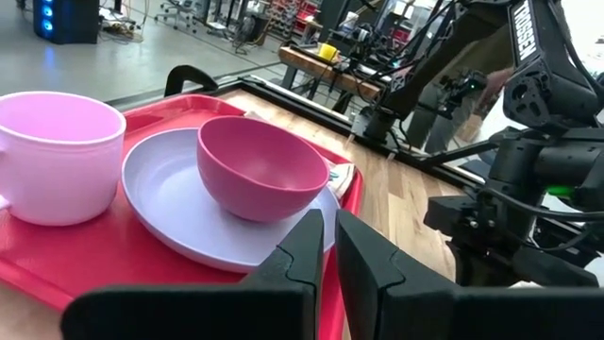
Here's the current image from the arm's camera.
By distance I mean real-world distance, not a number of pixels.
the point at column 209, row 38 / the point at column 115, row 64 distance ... 222 cm
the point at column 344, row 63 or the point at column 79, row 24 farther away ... the point at column 79, row 24
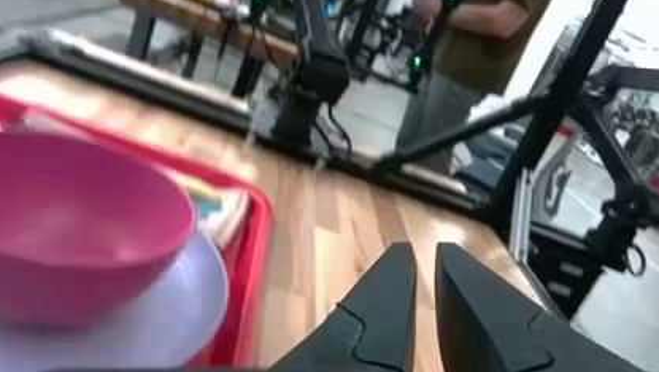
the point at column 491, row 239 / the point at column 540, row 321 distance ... 75 cm
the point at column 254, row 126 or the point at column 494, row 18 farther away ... the point at column 494, row 18
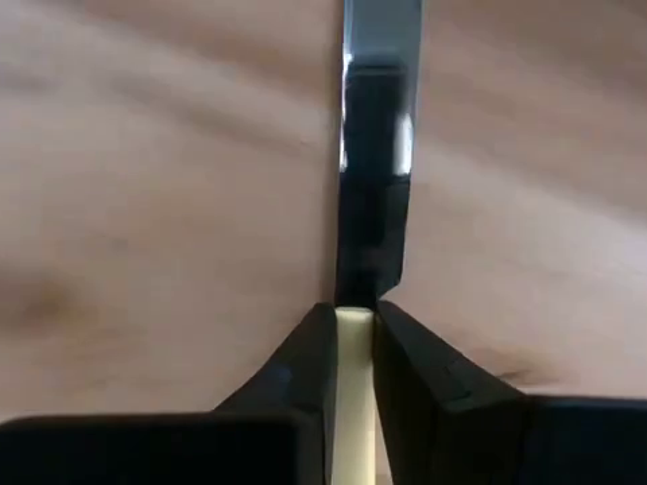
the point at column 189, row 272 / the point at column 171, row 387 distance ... 3 cm
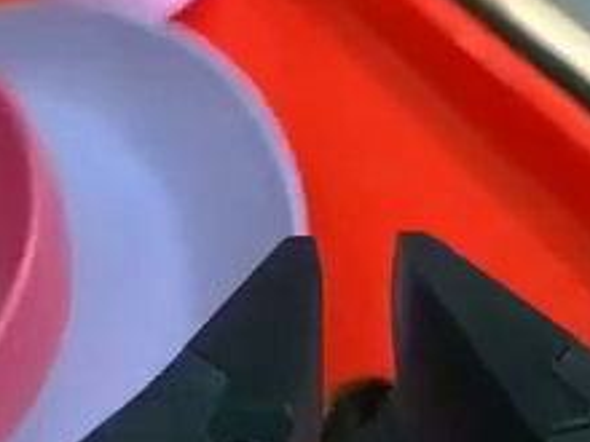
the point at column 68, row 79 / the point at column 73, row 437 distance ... 14 cm
